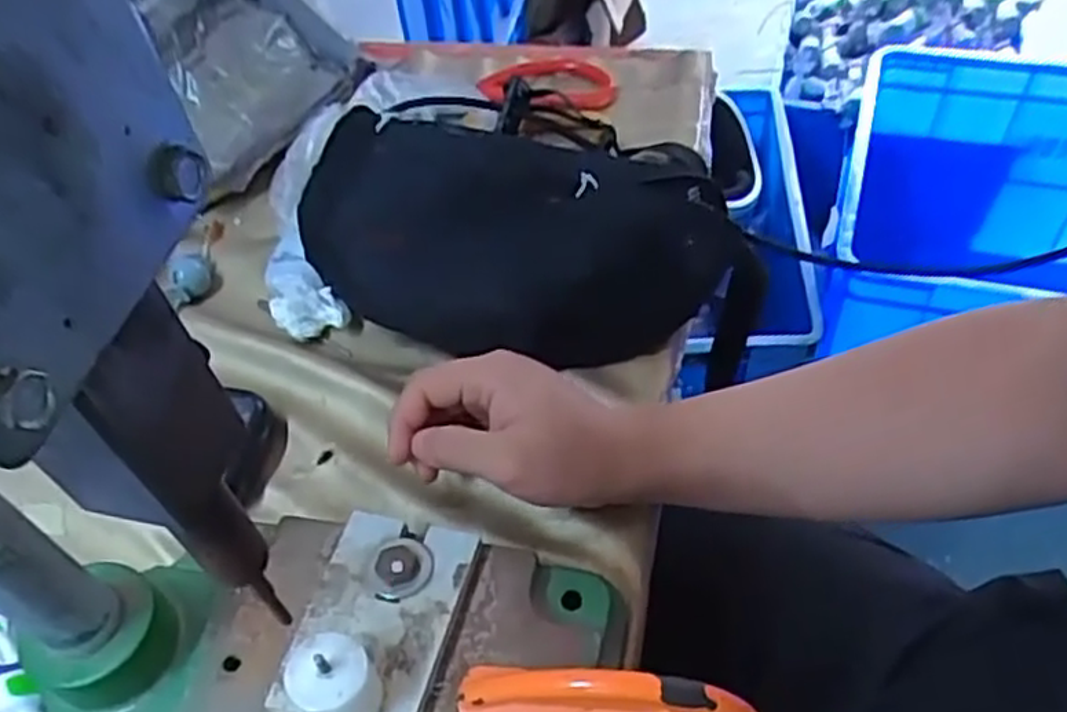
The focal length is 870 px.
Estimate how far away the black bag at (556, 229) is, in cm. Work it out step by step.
Endpoints: (299, 212), (760, 293)
Physical span: about 26.9 cm
Span in the image = sqrt((760 - 299)^2 + (293 - 212)^2) = 468 px
Distance = focal length * physical span / span in the image = 870 * 26.9 / 468 = 50.0 cm
